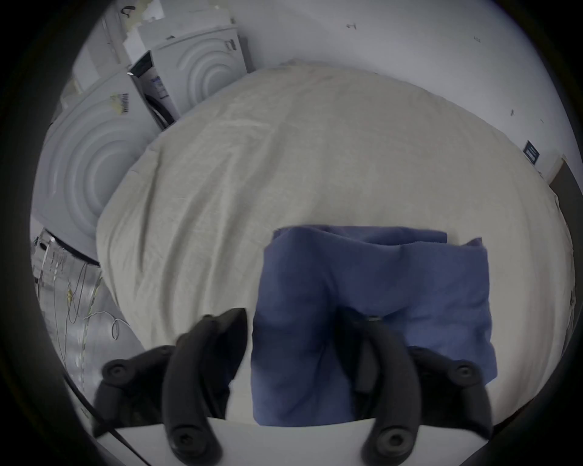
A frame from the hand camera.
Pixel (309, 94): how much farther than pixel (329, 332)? about 22.7 centimetres
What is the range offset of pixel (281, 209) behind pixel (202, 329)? about 12.3 centimetres
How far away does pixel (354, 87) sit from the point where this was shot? about 36.2 centimetres
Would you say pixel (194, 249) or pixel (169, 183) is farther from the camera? pixel (169, 183)
